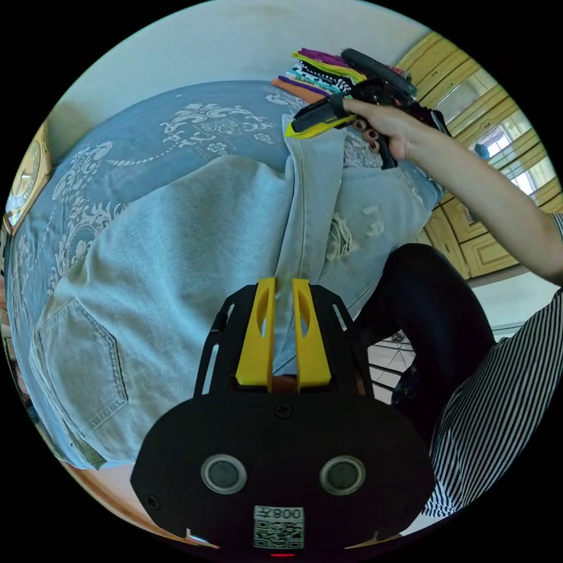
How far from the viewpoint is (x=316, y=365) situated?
67 mm

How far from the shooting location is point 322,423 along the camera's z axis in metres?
0.043

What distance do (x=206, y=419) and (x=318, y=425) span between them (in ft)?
0.125

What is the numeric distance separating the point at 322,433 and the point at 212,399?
0.131 feet

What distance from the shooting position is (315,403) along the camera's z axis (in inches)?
1.91

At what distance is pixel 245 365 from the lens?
0.067m

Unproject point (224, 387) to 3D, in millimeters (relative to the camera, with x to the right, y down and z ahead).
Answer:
(-24, 42, 58)

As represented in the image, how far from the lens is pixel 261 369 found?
6.6 cm

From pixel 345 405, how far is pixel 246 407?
35 millimetres

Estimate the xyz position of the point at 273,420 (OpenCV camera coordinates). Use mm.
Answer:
(-3, 44, 44)

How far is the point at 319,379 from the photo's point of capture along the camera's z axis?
62 millimetres

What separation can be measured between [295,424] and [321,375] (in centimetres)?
2.5

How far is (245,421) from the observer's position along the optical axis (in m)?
0.043

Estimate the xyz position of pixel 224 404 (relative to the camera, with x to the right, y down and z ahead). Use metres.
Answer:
(-0.021, 0.042, 0.047)

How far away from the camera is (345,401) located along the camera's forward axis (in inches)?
1.90

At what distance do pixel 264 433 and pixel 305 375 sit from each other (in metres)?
0.030

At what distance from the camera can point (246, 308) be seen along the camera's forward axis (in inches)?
3.78
